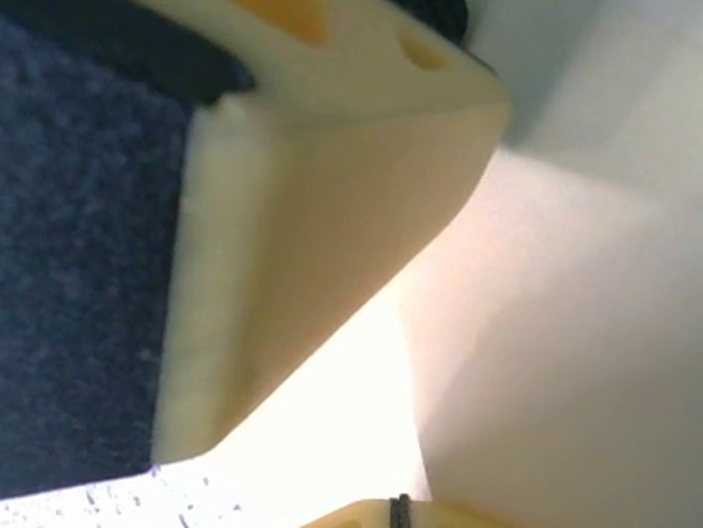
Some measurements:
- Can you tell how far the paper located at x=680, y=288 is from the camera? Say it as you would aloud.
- seven centimetres
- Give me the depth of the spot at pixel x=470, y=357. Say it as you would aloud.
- nine centimetres
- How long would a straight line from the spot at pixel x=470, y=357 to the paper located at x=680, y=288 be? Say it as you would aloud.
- three centimetres
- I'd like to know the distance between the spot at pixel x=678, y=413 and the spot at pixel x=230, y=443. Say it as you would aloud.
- eight centimetres
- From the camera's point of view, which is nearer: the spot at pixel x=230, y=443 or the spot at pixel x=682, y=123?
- the spot at pixel x=682, y=123
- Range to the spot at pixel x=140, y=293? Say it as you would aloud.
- four centimetres
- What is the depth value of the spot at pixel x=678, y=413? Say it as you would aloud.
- seven centimetres
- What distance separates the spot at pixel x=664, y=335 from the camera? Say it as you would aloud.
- seven centimetres
